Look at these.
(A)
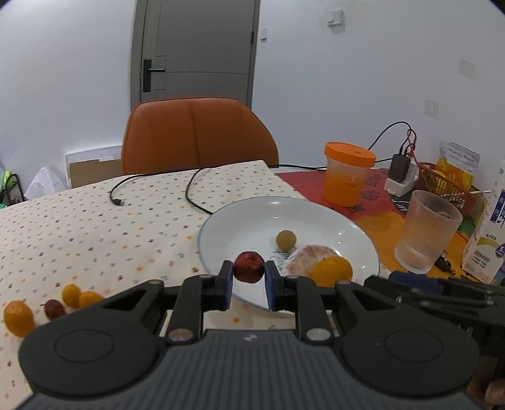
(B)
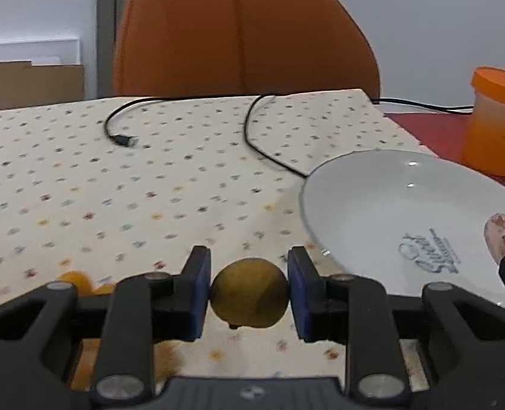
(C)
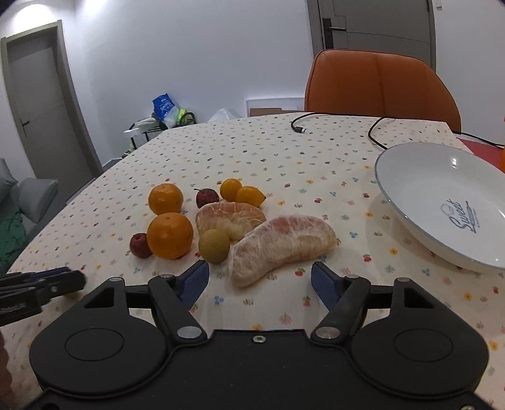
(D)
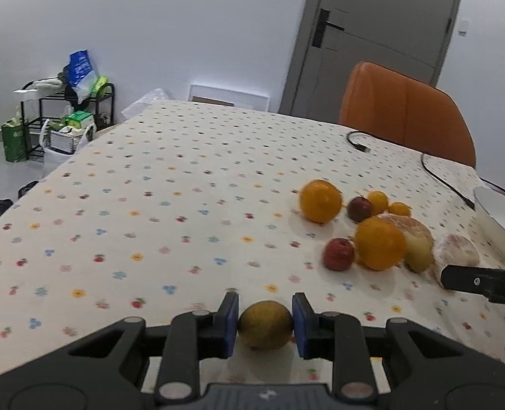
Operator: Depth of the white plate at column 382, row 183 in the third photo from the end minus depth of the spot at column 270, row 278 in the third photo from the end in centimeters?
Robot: 23.5
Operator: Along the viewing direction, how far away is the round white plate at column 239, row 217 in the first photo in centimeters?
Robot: 30.9
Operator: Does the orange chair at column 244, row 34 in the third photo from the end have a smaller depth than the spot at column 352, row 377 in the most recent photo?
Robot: No.
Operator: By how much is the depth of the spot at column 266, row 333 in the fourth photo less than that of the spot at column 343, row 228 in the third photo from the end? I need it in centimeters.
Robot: 20.4
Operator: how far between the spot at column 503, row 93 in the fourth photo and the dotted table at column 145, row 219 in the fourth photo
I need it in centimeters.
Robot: 150.2
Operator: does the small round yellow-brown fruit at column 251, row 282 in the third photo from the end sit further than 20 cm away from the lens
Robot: No.
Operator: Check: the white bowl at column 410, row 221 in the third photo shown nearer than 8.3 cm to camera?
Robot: No.
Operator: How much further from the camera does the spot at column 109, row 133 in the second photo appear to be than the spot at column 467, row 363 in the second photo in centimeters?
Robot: 38.0
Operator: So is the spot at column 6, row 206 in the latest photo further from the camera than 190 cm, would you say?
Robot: No.
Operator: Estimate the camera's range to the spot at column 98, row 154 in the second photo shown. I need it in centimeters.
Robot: 40.4
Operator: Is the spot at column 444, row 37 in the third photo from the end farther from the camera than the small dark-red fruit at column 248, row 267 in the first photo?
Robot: Yes.
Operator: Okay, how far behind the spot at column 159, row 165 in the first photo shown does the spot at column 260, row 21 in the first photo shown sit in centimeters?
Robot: 74.7
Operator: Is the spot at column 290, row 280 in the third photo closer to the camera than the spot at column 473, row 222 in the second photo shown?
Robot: Yes.
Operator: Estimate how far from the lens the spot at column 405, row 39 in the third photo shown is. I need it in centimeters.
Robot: 101.7
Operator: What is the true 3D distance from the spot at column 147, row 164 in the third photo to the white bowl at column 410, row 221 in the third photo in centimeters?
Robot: 41.0
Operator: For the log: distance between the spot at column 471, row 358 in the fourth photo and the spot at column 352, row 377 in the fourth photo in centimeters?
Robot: 3.4
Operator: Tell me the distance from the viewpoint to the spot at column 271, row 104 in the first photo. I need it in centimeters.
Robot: 141.0
